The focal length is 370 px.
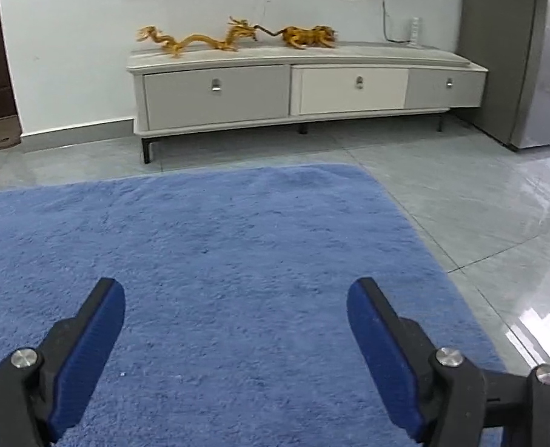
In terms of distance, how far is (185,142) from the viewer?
1604mm

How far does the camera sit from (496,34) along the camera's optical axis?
5.159ft

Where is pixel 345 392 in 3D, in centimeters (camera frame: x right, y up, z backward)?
(5.3, -12.4, -25.0)

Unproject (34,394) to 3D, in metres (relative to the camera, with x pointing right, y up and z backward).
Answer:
(-0.052, -0.041, -0.065)

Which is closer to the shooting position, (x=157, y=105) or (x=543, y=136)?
(x=157, y=105)

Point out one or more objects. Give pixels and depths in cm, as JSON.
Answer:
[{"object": "wide blue shaggy rug", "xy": [182, 290], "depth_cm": 32.1}, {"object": "grey tiled floor", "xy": [515, 211], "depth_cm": 128.9}, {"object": "long pale TV cabinet", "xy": [303, 90], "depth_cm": 147.9}]

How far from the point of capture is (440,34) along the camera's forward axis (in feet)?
5.963

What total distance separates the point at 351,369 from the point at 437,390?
0.676ft

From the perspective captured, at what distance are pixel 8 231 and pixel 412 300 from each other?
17.48 inches

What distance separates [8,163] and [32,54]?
1.732ft

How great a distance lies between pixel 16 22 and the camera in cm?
113.2

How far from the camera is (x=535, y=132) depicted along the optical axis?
1.655 meters

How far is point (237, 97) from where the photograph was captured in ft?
4.611

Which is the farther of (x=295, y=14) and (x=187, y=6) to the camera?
(x=295, y=14)

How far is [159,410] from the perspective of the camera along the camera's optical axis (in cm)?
22.9

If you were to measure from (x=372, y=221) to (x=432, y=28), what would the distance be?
1.923 metres

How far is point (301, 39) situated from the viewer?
1473mm

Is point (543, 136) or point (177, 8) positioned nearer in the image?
point (177, 8)
